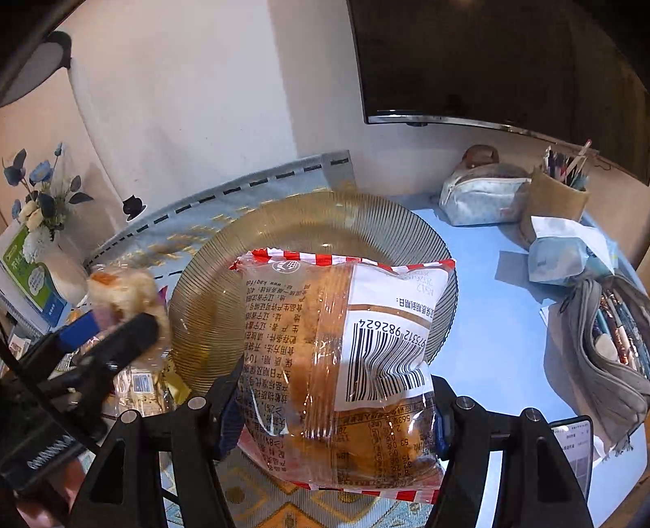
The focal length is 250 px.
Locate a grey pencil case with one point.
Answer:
(610, 337)

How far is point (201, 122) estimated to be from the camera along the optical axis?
0.30m

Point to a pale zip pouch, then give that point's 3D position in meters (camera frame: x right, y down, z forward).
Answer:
(484, 195), at (0.221, -0.102, 0.292)

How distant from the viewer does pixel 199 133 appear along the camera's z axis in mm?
315

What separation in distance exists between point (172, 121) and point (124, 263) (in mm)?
268

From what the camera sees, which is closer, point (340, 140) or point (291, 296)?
point (291, 296)

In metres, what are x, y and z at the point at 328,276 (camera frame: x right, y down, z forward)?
(0.001, 0.005, 0.099)

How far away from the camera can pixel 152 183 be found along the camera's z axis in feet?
1.16

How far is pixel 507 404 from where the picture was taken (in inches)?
6.10

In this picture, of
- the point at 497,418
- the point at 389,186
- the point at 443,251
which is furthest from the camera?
the point at 389,186

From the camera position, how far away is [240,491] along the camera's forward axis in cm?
13.7

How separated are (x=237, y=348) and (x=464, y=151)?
1.453 feet

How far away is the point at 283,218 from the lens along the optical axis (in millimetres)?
304

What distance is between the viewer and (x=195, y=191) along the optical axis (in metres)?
0.38

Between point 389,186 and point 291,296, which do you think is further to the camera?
point 389,186

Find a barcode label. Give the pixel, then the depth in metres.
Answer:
[345, 367], 0.079 metres

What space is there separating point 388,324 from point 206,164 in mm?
388

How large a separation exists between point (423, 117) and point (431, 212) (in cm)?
17.3

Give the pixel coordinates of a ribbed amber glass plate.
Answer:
[203, 293]

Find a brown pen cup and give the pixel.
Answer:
[557, 203]

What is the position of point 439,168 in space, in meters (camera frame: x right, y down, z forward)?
(0.195, -0.168, 0.379)

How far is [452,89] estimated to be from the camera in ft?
0.68
